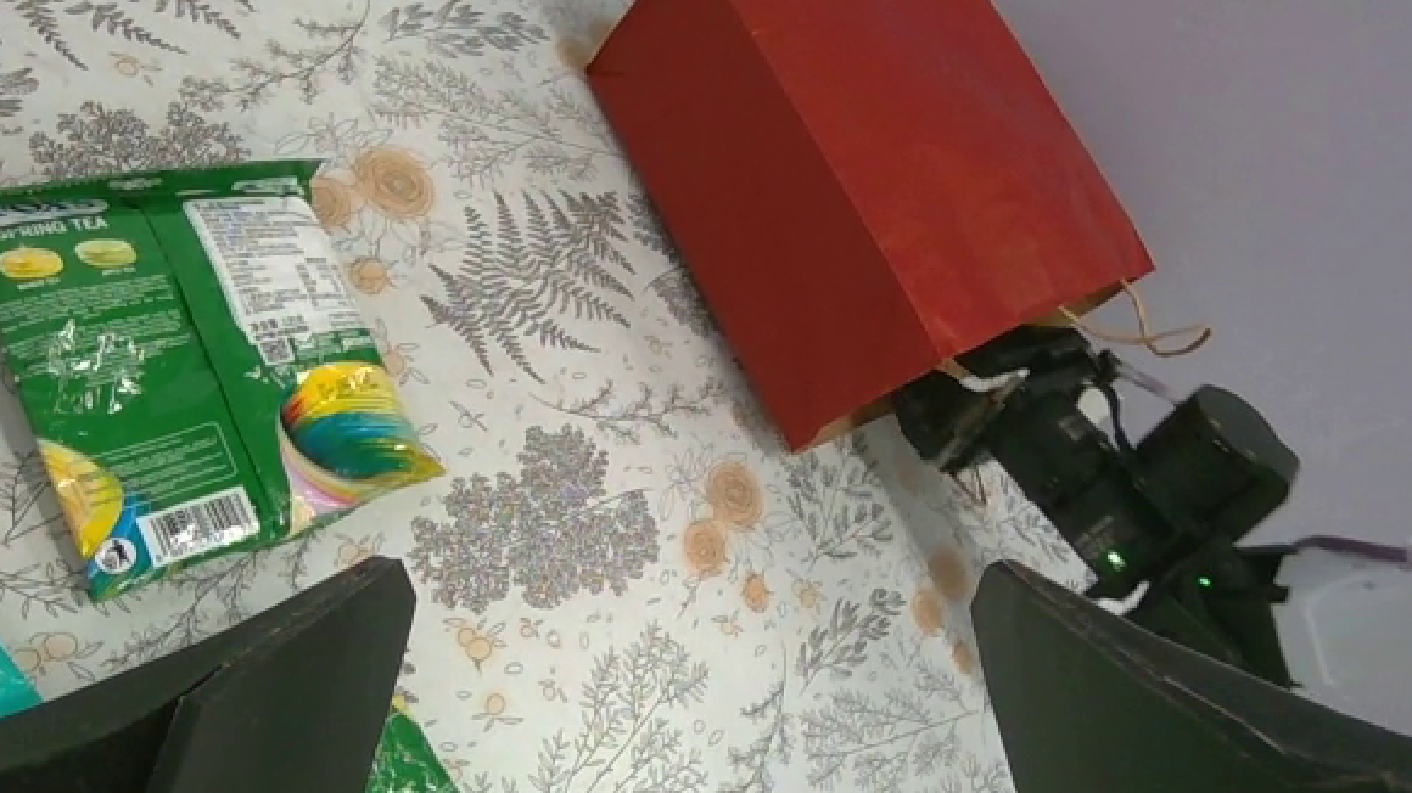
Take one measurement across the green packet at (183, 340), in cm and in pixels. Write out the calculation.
True span ≈ 14.7 cm
Endpoints: (117, 176), (266, 544)
Span in pixels = √((266 − 117)² + (544 − 176)²) = 397 px
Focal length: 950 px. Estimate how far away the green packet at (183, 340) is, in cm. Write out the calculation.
Depth = focal length × true span ÷ span in pixels = 950 × 14.7 ÷ 397 = 35.2 cm
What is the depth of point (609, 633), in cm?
44.5
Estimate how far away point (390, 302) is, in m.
0.433
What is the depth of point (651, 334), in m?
0.531
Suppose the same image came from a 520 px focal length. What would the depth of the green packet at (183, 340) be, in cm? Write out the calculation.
Depth = focal length × true span ÷ span in pixels = 520 × 14.7 ÷ 397 = 19.3 cm
